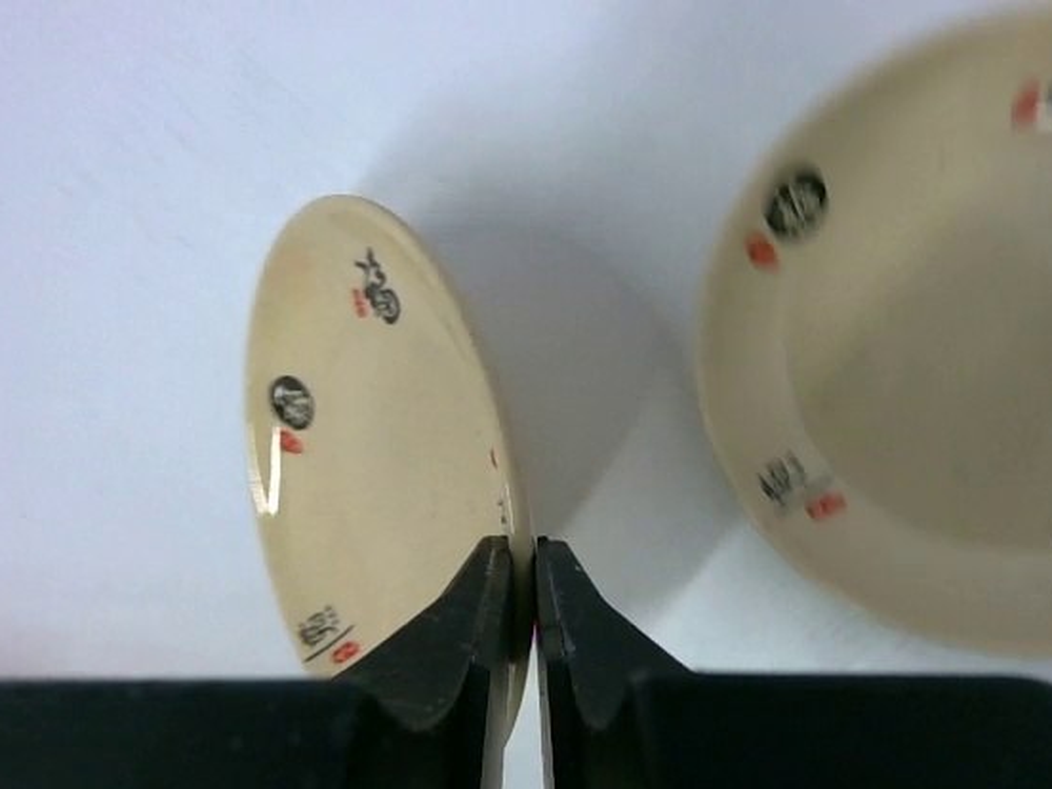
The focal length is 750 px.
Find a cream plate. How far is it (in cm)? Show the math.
Location: (921, 319)
Edge pixels: (918, 48), (918, 631)
Apparent size = 631 - 48 = 583 px
Actual size ~ 15.0 cm
Distance = focal length * actual size / apparent size = 750 * 15.0 / 583 = 19.3 cm
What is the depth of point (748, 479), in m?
0.21
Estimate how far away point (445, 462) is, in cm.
16.1
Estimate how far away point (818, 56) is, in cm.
20.3
